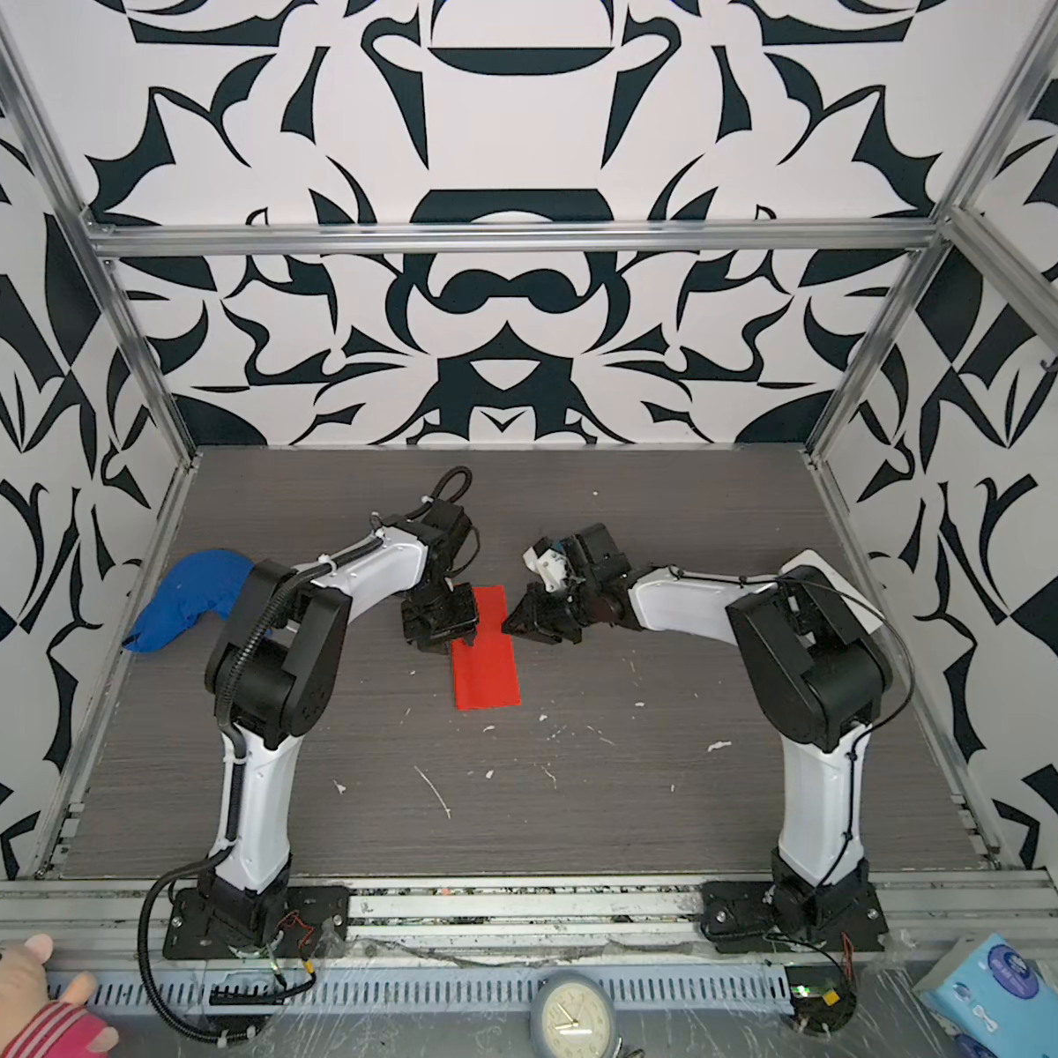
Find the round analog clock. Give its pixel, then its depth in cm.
(573, 1013), 66.3 cm
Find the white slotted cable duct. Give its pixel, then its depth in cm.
(382, 987), 71.5 cm
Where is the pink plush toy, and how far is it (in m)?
(4, 1000), 0.643 m
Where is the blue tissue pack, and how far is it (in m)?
(987, 998), 0.664 m
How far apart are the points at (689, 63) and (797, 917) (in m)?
0.954
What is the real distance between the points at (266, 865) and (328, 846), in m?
0.196
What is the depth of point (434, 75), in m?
0.809
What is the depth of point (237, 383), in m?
1.182
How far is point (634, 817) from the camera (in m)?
0.839
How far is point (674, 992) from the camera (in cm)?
71.5
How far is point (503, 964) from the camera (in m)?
0.730
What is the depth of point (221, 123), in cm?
85.5
